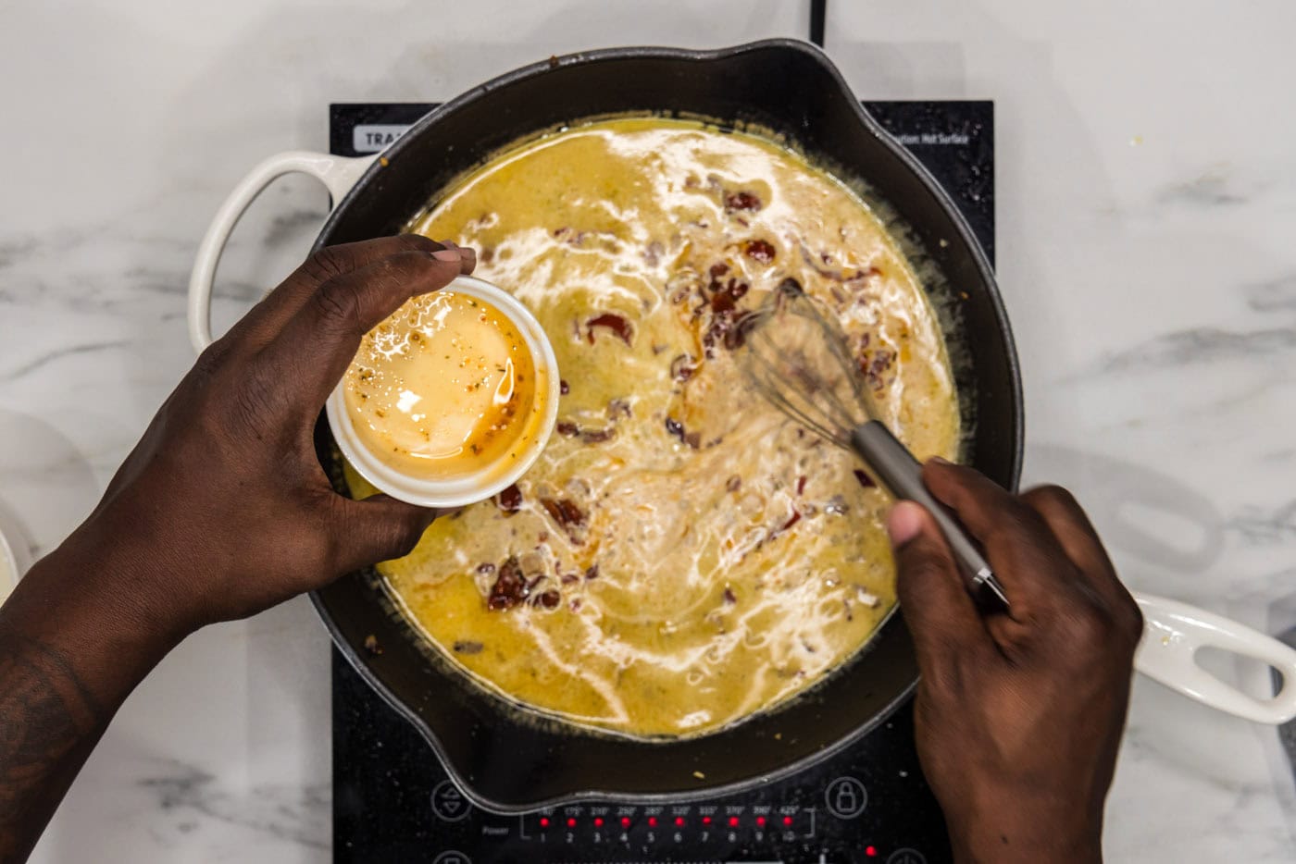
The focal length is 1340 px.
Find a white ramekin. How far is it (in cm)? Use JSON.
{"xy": [489, 473], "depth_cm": 48.4}
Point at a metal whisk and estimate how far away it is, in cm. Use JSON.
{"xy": [841, 407], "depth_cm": 51.6}
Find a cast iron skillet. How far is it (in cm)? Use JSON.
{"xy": [988, 392], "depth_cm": 51.1}
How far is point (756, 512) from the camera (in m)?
0.52
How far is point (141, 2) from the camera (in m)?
0.55
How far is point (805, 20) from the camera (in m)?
0.54
